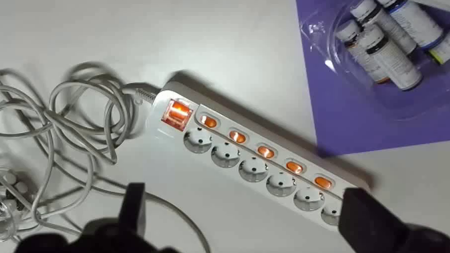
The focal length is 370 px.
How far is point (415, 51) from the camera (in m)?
0.392
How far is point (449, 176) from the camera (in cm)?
46.5
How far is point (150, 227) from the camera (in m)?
0.639
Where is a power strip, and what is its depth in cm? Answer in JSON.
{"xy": [222, 138], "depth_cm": 47.5}
